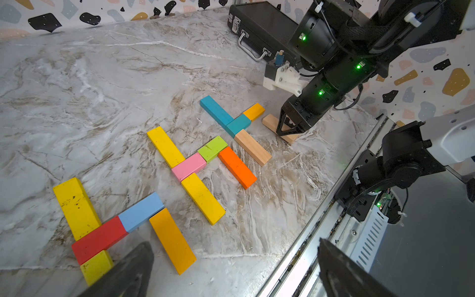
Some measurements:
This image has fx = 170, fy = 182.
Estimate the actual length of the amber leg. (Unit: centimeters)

8.9 centimeters

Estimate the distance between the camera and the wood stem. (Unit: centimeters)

36.8 centimeters

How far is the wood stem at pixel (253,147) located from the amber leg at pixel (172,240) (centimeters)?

22.3 centimeters

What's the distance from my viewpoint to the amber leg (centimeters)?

25.2 centimeters

